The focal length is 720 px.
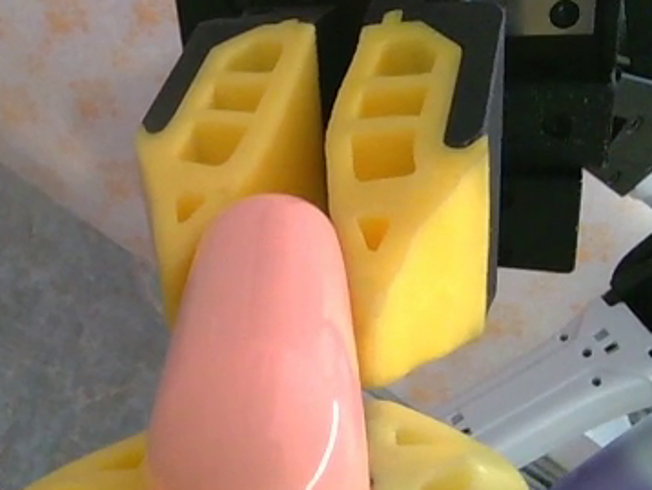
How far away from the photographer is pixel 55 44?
704 mm

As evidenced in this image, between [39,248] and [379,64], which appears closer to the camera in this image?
[379,64]

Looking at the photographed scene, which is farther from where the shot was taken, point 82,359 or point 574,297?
point 574,297

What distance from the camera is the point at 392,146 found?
11.5 cm

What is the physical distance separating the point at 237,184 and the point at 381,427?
4.2 cm

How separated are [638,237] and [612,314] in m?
0.34

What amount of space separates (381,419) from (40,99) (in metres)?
0.74

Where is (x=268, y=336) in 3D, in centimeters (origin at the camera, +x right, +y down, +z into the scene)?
(-0.6, 1.0, 7.7)

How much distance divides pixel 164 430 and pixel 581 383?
0.42 metres

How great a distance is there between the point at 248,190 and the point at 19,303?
55.1 cm

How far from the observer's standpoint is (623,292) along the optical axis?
0.46 metres

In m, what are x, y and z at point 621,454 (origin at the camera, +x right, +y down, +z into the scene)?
(0.248, 0.175, 0.647)

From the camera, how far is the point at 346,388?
0.08 meters

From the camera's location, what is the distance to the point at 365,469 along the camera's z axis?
3.05 inches

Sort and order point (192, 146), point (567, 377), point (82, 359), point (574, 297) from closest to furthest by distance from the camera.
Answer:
point (192, 146)
point (567, 377)
point (82, 359)
point (574, 297)

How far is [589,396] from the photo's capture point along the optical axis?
0.45 m

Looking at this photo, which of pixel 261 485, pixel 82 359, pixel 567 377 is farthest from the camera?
pixel 82 359

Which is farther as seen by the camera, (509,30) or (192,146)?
(509,30)

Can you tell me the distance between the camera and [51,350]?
0.59 meters

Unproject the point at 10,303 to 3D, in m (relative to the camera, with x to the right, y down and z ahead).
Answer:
(-0.270, 0.050, 0.591)

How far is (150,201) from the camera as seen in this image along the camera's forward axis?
4.46 inches

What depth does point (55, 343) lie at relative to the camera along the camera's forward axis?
593 millimetres

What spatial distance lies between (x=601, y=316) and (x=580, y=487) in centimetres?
28.3
